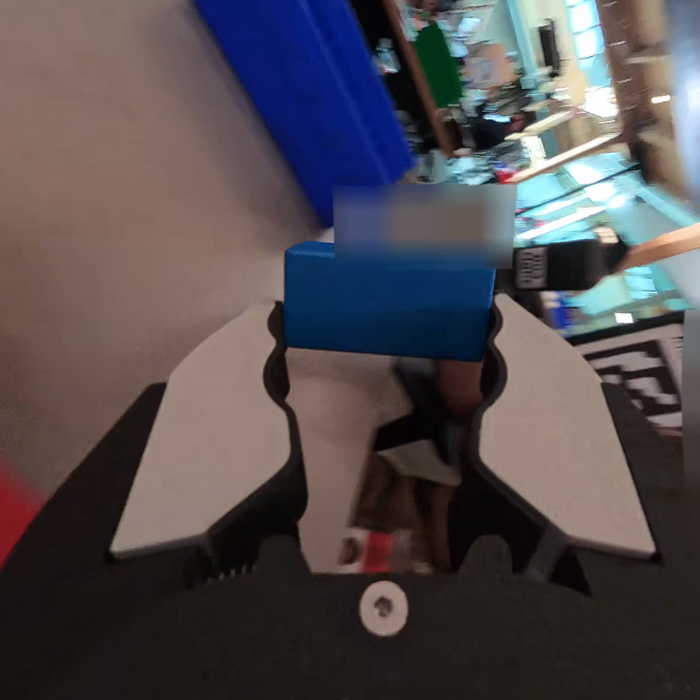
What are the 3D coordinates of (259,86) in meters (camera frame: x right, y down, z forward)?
(-0.094, -0.282, 0.425)

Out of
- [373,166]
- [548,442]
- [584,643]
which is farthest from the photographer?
[373,166]

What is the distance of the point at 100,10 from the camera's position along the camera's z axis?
0.300 meters

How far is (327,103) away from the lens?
41.0cm

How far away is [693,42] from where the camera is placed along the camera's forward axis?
2931 mm

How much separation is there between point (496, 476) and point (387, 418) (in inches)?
34.09

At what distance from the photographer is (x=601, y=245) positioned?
12.81 inches

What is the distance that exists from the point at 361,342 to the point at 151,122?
0.981ft

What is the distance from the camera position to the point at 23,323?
21.0cm

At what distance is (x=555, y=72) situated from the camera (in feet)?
7.473

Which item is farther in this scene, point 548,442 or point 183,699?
point 548,442

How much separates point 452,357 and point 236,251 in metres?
0.282

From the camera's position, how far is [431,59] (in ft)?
4.923

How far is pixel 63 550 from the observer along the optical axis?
65 millimetres

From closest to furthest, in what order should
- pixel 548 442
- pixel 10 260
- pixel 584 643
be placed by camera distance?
pixel 584 643 < pixel 548 442 < pixel 10 260

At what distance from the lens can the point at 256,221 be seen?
15.32 inches

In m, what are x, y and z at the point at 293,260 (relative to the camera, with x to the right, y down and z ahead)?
(-0.015, -0.026, 0.115)

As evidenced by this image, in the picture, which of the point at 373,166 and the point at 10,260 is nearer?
the point at 10,260

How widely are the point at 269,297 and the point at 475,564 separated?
1.118ft

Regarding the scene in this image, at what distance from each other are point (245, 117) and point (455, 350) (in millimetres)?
414

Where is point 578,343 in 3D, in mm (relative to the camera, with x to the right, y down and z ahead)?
(486, -16, 810)

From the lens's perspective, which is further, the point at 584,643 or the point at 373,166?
the point at 373,166

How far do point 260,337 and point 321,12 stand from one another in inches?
24.13
